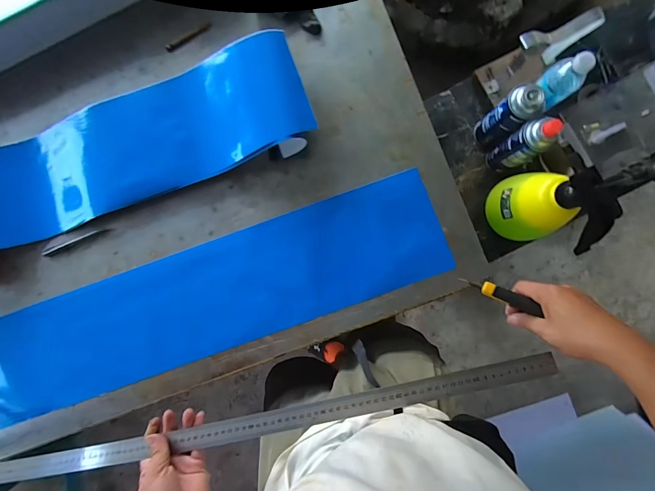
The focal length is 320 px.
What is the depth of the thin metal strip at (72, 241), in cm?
59.9
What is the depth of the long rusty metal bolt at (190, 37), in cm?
62.2
